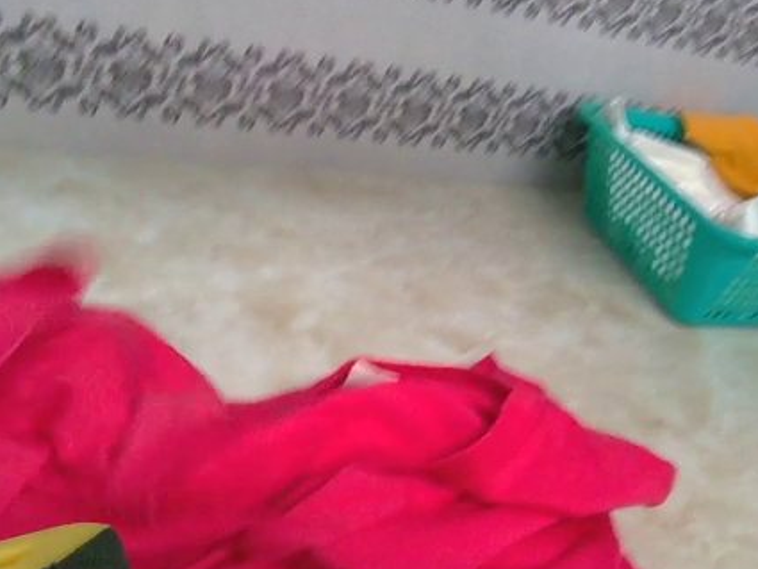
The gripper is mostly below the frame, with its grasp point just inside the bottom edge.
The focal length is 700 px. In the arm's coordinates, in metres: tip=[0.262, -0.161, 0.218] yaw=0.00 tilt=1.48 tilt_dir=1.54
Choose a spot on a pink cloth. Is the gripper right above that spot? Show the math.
Pink cloth: at (432, 498)
Going straight down, the gripper lands: below the picture
Gap right in the picture ≈ 0.028 m
Gap up in the picture ≈ 0.161 m
Picture right, in the arm's axes = (cos(yaw), sin(yaw)) = (cos(0.00), sin(0.00)) = (1.000, 0.000)
Picture up, in the arm's axes = (-sin(yaw), cos(yaw)) = (0.000, 1.000)
Move = gap right × picture right + gap up × picture up = 0.028 × (1.000, 0.000) + 0.161 × (0.000, 1.000) = (0.028, 0.161) m
New position = tip + move = (0.262, -0.161) + (0.028, 0.161) = (0.290, 0.000) m
Distance to move = √(0.028² + 0.161²) = 0.163 m
Lined up (within 0.02 m)? 0.163 ≥ 0.02, so no
